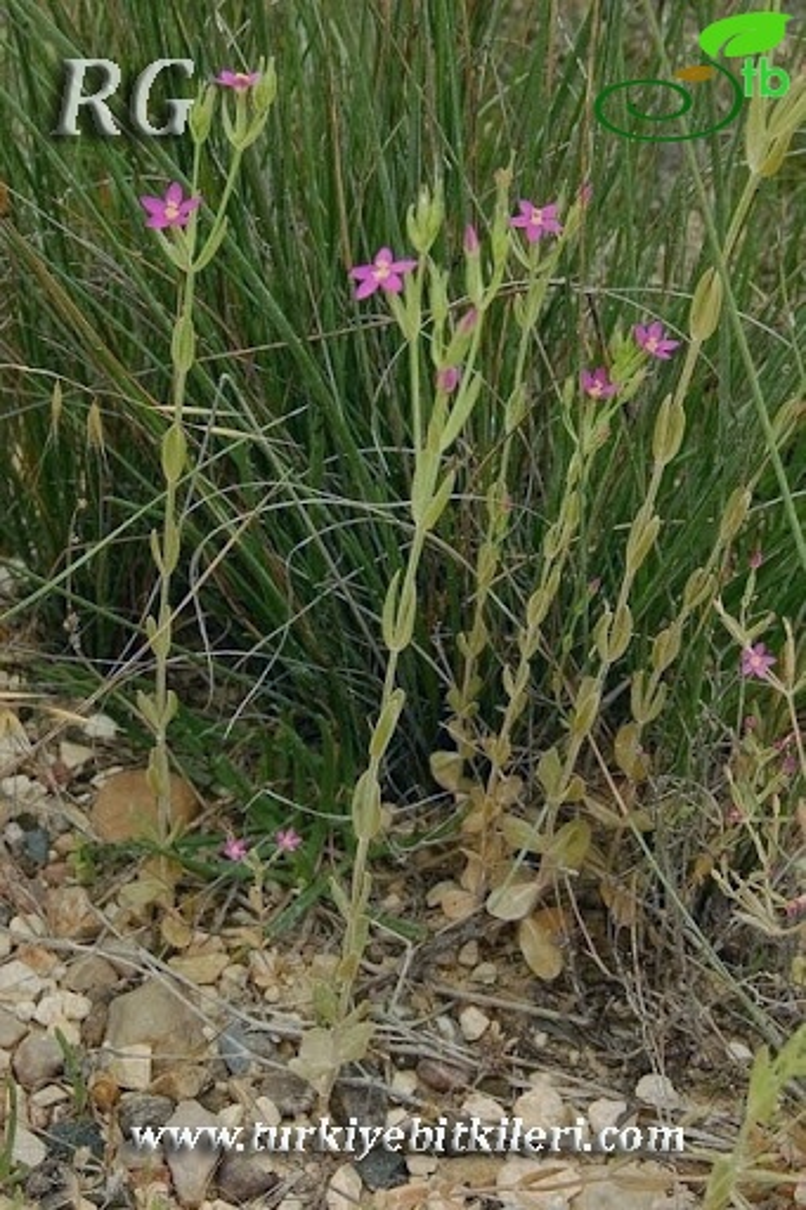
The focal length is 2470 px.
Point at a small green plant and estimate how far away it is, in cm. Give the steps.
Pixel: (180, 355)
Endpoints: (159, 830), (223, 72)
Size in the image = sqrt((223 - 159)^2 + (830 - 72)^2) = 761 px
Real size ≈ 15.5 cm
Depth = focal length * real size / size in the image = 2470 * 15.5 / 761 = 50.3 cm
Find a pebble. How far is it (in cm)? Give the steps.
Pixel: (154, 1022)
Endpoints: (109, 1007), (204, 1038)
Size in the image = sqrt((204 - 109)^2 + (1038 - 1007)^2) = 100 px
Real size ≈ 2.2 cm
Depth = focal length * real size / size in the image = 2470 * 2.2 / 100 = 54.3 cm
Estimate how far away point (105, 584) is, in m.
0.617
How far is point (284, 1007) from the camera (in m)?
0.561
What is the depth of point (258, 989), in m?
0.568
